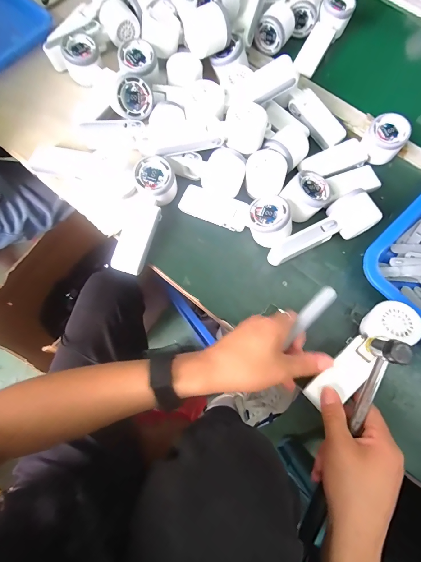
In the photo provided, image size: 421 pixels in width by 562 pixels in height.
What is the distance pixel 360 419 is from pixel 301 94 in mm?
482

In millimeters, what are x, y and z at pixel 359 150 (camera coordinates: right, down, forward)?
(239, -209, 449)

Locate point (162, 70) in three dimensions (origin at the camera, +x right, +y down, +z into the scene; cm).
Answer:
(-7.9, -34.9, 46.4)

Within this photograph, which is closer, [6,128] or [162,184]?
[162,184]

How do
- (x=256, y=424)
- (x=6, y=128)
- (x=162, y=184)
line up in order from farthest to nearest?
1. (x=256, y=424)
2. (x=6, y=128)
3. (x=162, y=184)

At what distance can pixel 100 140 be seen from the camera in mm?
434

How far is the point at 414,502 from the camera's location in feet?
1.464

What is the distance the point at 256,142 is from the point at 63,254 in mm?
841

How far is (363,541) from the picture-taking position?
0.793ft

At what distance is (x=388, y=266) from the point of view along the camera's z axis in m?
0.409

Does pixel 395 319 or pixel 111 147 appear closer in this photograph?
pixel 395 319

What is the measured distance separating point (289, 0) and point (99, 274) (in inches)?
26.35

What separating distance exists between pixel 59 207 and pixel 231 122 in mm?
516

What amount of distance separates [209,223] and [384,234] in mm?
249

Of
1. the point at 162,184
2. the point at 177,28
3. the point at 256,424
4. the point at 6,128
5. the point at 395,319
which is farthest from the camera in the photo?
the point at 256,424

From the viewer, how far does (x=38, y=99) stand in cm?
52.1

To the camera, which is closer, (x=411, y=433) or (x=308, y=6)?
(x=411, y=433)

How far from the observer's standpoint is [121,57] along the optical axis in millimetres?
424

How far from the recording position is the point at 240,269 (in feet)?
1.368

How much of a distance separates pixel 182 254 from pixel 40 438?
271 mm

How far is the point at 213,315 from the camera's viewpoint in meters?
0.403

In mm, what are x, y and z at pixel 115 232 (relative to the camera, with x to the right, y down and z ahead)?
(-143, -73, 430)

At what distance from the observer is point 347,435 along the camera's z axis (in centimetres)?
28.9
